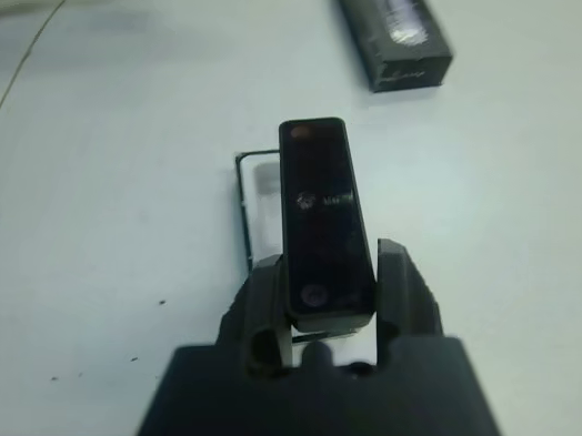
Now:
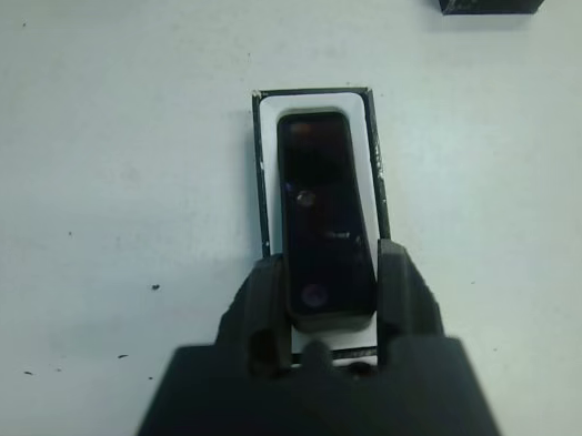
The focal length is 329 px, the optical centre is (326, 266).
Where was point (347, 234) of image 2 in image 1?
moved
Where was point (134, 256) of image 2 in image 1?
[142, 286]
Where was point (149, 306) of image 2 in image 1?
[155, 325]
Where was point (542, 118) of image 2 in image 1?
[457, 158]
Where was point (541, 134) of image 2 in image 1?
[458, 170]
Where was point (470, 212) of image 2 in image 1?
[410, 231]
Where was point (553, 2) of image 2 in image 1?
[456, 76]
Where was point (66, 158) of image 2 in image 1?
[86, 215]
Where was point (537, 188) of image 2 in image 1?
[460, 209]
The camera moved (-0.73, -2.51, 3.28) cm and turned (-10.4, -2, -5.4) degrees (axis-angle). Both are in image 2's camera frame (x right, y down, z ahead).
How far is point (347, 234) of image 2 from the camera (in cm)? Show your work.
In image 1: it moved, so can't triangulate
Estimated depth ≈ 11.0 cm
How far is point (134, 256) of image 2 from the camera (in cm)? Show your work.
In image 1: (142, 286)
Lens distortion: small
Corrected for the turn = (142, 286) rotated by (10.4, 2, 5.4) degrees = (157, 210)
Shift in y = 210 - 256 = -46 px
Pixels from centre = 210 - 266 = -56 px
Depth = (focal length × move down - pixels from centre × move ahead) / shift = (329 × (-2.51) - (-56) × 3.28) / (-46) = (-825.79 - (-183.68)) / (-46) = -642.11 / (-46) = 14.0 cm
